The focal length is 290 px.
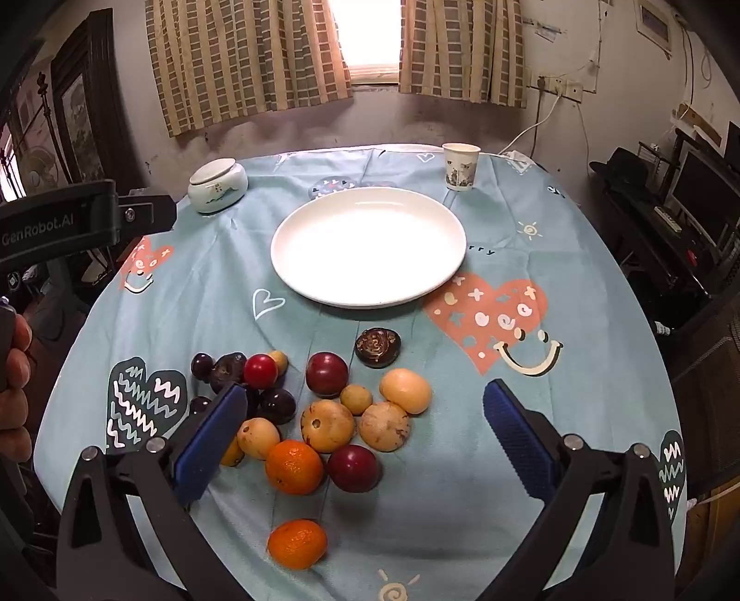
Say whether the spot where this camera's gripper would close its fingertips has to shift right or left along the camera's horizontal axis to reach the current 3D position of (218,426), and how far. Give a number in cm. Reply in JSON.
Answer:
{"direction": "left", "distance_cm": 5.2}

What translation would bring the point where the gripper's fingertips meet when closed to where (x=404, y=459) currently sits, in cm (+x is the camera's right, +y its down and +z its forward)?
(3.0, 9.4, 8.0)

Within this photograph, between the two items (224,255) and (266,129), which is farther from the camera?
(266,129)

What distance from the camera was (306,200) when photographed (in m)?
0.497

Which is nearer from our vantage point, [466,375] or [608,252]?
[466,375]

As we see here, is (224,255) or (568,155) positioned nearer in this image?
(224,255)

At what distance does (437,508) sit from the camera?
17.7 cm

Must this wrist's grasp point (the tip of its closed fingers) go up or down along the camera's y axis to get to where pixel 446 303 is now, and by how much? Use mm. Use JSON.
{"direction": "up", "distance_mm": 35}

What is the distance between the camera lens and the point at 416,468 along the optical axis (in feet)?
0.666

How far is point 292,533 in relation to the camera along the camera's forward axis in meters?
0.144

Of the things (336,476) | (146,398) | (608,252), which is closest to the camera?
(336,476)

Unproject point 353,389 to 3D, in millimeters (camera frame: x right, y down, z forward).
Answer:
(-11, 75, 236)

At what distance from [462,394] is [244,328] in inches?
9.71

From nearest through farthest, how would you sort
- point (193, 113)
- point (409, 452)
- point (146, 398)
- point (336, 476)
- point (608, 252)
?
point (336, 476) → point (409, 452) → point (146, 398) → point (608, 252) → point (193, 113)

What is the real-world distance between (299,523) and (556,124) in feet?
4.522

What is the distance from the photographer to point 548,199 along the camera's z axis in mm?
430

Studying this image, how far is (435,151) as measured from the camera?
0.602 metres

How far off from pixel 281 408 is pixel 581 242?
464 millimetres

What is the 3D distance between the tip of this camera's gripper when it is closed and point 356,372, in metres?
0.142

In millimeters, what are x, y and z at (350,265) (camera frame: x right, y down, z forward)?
(-21, -46, 361)

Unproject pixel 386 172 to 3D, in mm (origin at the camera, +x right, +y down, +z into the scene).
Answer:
(41, -265, 541)

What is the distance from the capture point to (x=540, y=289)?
0.307m

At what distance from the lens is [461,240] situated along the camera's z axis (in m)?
0.342

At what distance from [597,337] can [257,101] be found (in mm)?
1204

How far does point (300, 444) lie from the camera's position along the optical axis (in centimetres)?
19.4

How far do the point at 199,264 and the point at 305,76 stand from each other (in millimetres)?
834

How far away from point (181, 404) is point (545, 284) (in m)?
0.453
